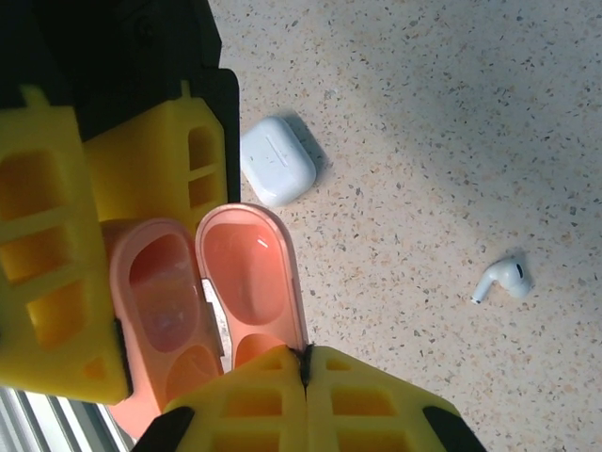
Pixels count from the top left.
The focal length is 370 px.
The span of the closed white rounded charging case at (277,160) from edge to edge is 0.043 m.
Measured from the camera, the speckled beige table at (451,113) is 0.232 m away.
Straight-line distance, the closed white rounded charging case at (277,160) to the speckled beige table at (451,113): 0.115 m.
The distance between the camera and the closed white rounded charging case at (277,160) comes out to 0.243 m.
